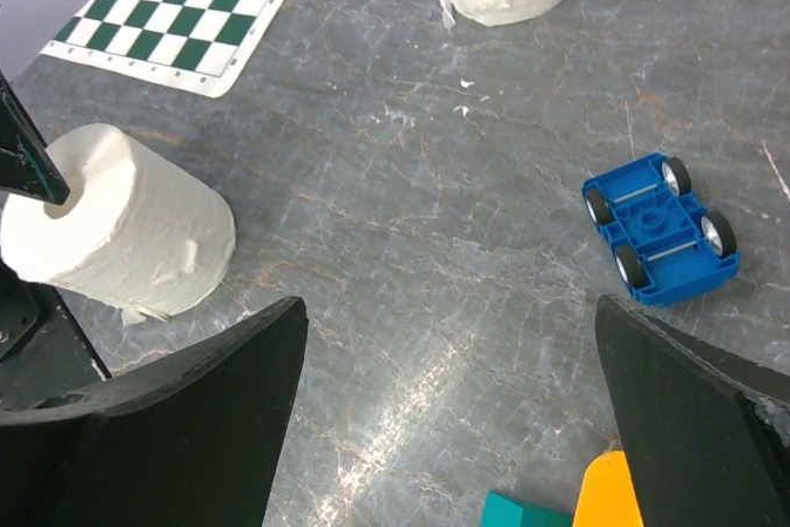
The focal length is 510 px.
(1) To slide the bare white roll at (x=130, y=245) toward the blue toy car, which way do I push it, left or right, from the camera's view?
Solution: Right
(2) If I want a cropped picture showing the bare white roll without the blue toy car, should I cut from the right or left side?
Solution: Right
